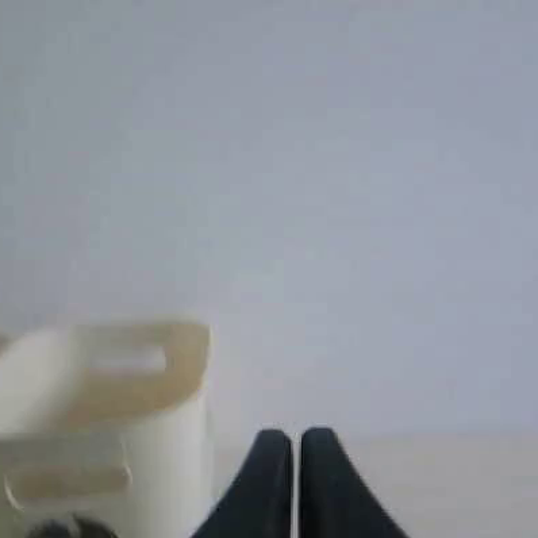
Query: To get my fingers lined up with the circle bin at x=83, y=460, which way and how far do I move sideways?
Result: 14.0 cm to the left
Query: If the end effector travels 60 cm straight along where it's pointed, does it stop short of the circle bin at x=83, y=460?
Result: no
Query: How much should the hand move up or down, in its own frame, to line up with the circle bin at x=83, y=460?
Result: 18.1 cm down
